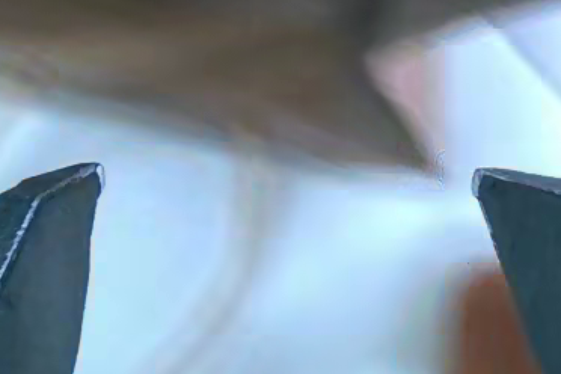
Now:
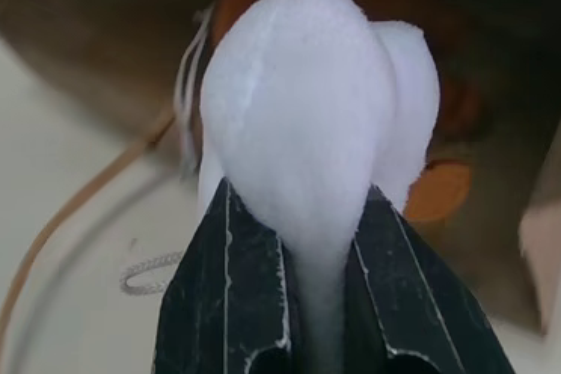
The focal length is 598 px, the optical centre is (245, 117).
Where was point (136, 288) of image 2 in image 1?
out of view
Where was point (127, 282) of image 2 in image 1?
out of view
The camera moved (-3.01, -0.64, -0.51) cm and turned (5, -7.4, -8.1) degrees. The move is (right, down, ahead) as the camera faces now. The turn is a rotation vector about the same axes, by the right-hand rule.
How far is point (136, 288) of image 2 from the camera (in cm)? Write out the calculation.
Same point in image 1: out of view, so can't triangulate
Depth by eye ≈ 18.1 cm
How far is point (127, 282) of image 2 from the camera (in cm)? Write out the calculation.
Same point in image 1: out of view, so can't triangulate
Depth by eye ≈ 18.1 cm
